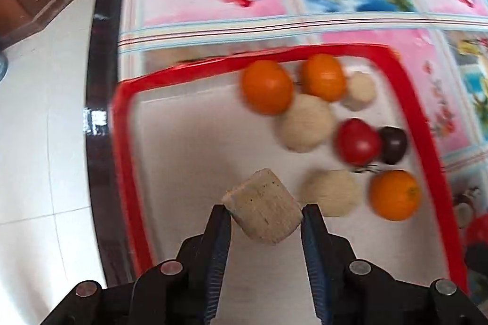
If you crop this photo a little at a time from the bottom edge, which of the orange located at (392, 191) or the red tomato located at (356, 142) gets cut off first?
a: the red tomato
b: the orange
b
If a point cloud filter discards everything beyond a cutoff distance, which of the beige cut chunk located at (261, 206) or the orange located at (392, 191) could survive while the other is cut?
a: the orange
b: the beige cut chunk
b
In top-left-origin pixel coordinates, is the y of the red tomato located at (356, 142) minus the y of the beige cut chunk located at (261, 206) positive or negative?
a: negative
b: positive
a
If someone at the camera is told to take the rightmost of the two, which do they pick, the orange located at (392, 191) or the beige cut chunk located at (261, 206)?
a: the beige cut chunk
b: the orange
b
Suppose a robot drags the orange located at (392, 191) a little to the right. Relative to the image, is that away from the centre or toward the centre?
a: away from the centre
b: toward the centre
a
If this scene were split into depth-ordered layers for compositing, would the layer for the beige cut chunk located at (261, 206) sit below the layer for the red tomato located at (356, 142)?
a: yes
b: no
b
